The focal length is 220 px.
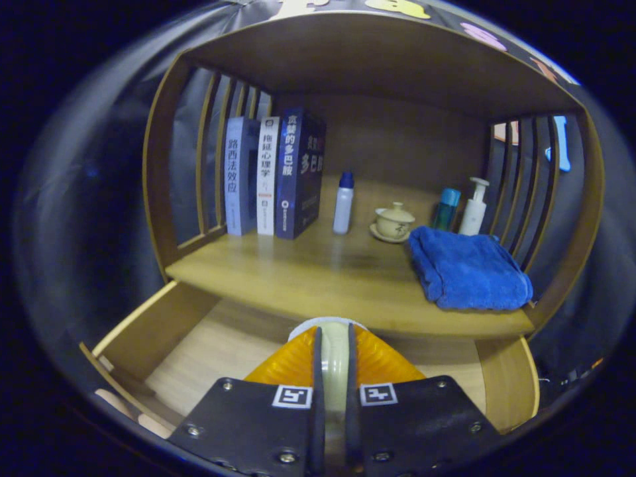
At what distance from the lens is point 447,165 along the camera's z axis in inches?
16.41

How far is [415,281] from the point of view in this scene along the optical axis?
281 mm

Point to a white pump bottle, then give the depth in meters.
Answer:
(474, 207), 0.363 meters

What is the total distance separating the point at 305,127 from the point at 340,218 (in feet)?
0.701

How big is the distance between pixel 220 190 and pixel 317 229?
0.719ft

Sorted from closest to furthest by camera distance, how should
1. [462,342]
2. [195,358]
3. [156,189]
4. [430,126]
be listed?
[156,189]
[195,358]
[462,342]
[430,126]

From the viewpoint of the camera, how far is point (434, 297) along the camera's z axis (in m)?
0.225

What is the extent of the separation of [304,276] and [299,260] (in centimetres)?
5.0

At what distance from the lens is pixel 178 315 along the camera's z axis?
0.853 feet

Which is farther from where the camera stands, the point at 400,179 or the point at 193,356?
the point at 400,179

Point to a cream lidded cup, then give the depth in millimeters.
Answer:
(394,222), 391 millimeters

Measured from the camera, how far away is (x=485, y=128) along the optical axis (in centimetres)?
34.0

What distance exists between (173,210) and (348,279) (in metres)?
0.567

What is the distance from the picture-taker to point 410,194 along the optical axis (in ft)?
1.536

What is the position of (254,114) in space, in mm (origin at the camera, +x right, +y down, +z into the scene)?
(-138, -296, 370)

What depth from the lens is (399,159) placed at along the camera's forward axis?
17.45 inches

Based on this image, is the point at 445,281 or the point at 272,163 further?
the point at 272,163

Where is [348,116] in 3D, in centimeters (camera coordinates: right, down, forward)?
(6.3, -33.0, 42.9)

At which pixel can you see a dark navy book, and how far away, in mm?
(297, 172), 351 mm

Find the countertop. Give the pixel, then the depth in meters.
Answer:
[317,278], 0.279 meters

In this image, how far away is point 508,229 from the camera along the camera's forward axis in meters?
0.289

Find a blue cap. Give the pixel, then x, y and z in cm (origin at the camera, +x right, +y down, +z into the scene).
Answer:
(346,180), at (5.3, -13.0, 40.6)

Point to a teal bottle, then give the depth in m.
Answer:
(446, 209), 0.380 m
